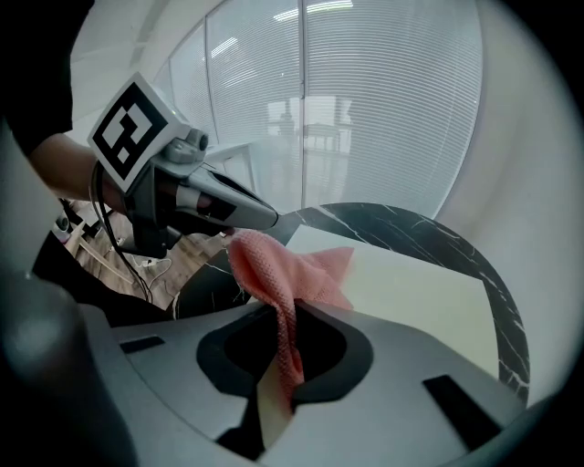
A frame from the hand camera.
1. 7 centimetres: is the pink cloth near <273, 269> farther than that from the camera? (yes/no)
yes
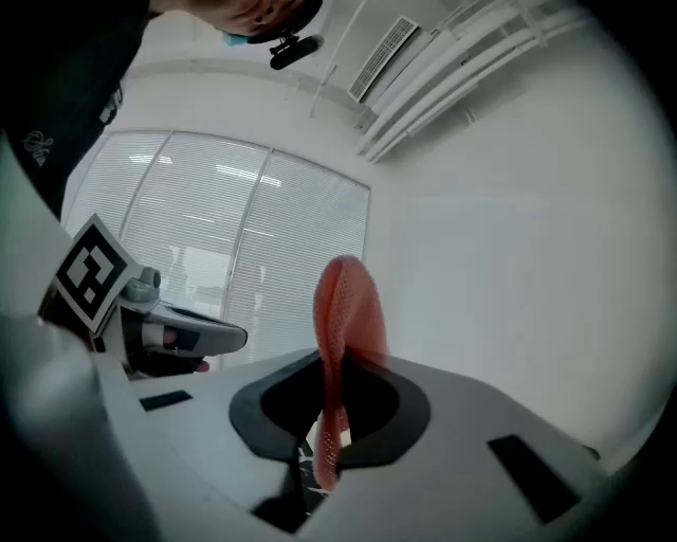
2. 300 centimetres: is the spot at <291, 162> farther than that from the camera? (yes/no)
no
